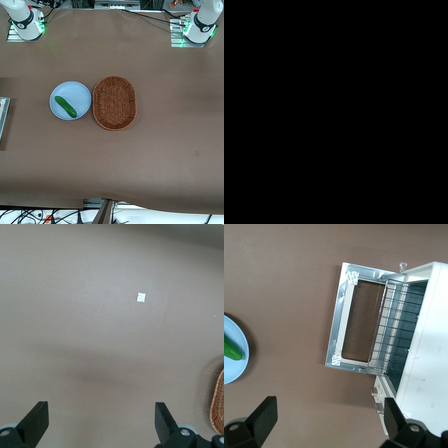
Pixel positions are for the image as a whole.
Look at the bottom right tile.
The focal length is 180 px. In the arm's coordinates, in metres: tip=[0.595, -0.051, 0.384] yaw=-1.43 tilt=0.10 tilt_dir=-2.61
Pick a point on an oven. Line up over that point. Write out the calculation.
Oven: at (447, 344)
Where the gripper would land: (337, 326)
Offset right in the image ≈ 0.206 m
Offset up in the image ≈ -0.009 m
Image right, in the arm's axes = (cos(yaw), sin(yaw)) = (cos(-1.43), sin(-1.43)) = (0.140, -0.990)
Image up, in the arm's axes = (-sin(yaw), cos(yaw)) = (0.990, 0.140)
Move = offset right · image right + offset up · image up = 0.206 · (0.140, -0.990) + (-0.009) · (0.990, 0.140) = (0.020, -0.205) m
Goal = tip + move = (0.595, -0.051) + (0.020, -0.205) = (0.615, -0.256) m
Distance to move = √(0.020² + (-0.205)²) = 0.206 m
Already lined up (within 0.02 m)? 0.206 ≥ 0.02, so no
